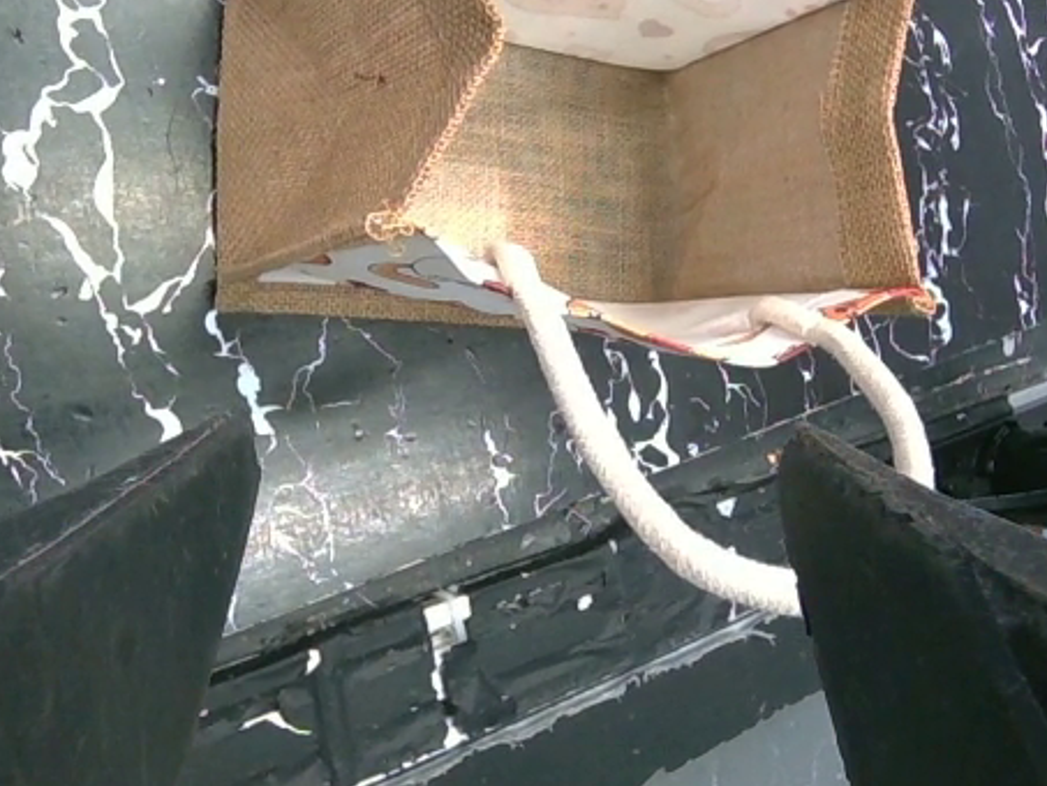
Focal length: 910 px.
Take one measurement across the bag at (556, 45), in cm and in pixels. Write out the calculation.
Real size ≈ 24.6 cm
Edge pixels: (224, 26), (898, 65)
Apparent size = √((898 − 224)² + (65 − 26)²) = 675 px
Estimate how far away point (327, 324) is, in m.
0.362
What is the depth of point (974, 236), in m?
0.580
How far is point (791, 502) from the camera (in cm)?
14.2
